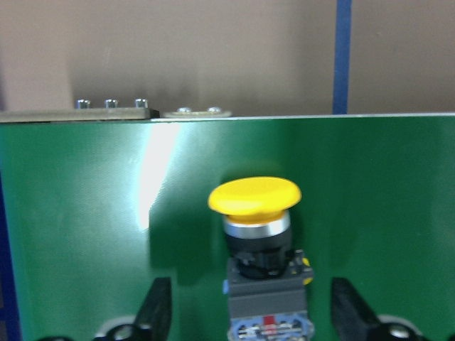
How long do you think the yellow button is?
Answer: 4 cm
